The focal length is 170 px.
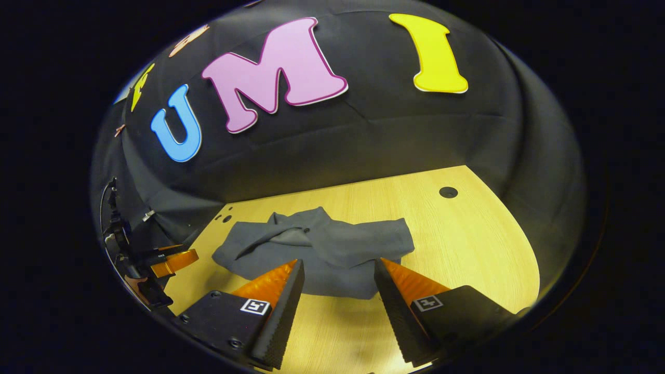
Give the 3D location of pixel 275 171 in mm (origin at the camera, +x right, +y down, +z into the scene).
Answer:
(-191, -74, 523)

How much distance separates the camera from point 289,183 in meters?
0.575

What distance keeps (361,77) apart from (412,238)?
41.3 cm

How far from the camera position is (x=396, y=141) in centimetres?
41.0

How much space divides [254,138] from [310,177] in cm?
23.1

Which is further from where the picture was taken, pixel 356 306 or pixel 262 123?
pixel 262 123

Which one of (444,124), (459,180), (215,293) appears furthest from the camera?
(459,180)

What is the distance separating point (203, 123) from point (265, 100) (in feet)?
0.789

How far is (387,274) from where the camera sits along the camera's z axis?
110 mm

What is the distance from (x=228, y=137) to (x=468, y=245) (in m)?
0.687

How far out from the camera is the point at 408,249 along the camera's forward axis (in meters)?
0.282

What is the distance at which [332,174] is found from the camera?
20.85 inches

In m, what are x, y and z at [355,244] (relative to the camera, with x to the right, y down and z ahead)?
(0.046, 0.129, 0.339)

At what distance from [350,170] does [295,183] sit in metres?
0.199

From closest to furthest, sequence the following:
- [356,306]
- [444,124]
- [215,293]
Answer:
1. [215,293]
2. [356,306]
3. [444,124]

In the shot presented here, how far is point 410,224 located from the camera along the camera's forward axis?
1.152ft

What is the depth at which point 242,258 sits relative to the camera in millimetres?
387

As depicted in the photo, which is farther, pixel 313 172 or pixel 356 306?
pixel 313 172

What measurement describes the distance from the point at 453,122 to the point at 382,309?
0.514m

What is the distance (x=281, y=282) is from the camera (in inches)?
4.06

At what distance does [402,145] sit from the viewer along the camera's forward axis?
0.417 meters

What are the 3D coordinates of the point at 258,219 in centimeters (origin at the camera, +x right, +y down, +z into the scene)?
(-27.1, 11.7, 54.9)

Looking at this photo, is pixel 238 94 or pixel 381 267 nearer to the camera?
pixel 381 267
